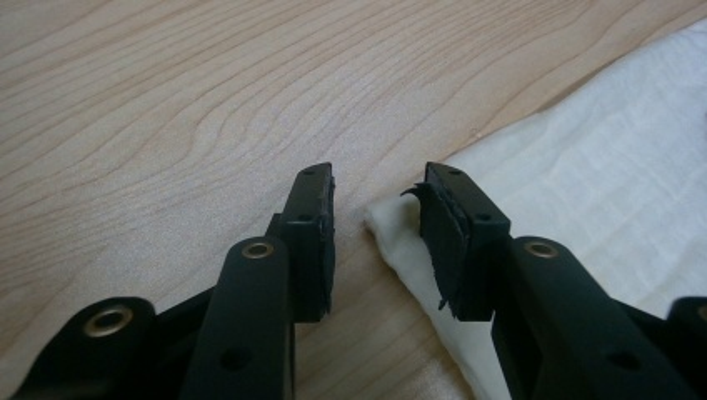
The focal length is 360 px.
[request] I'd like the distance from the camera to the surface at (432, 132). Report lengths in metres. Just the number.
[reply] 0.125
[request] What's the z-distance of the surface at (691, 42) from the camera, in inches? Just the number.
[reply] 6.0
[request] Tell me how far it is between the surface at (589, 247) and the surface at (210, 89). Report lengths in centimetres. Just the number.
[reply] 13.6
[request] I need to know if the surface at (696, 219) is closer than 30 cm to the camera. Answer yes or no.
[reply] yes
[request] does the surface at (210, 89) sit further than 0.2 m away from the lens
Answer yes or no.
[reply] no
